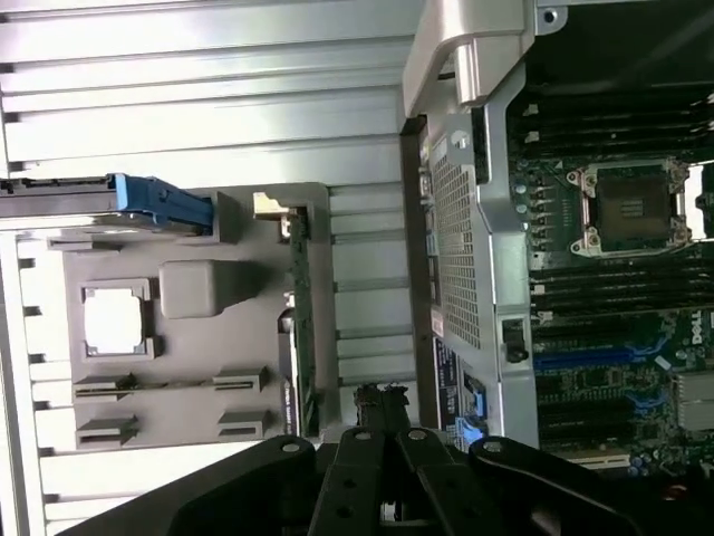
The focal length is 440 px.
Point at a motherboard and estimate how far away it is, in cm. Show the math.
Position in the image: (614, 175)
Edges: (611, 95), (611, 468)
Span in the image = 468 - 95 = 373 px
Physical span ~ 29.5 cm
Depth = focal length * physical span / span in the image = 440 * 29.5 / 373 = 34.8 cm
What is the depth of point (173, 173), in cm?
36.2
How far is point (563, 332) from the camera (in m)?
0.35
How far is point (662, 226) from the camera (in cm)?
34.7
